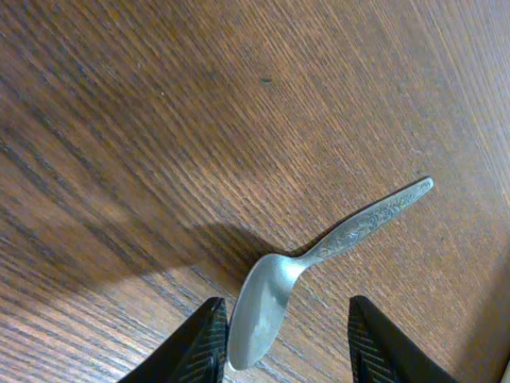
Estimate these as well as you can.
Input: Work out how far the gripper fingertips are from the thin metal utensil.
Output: roughly 1.3 inches
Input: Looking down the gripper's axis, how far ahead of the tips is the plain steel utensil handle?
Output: Close to 2.3 inches.
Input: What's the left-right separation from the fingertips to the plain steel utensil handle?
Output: From here, 1.3 inches right.
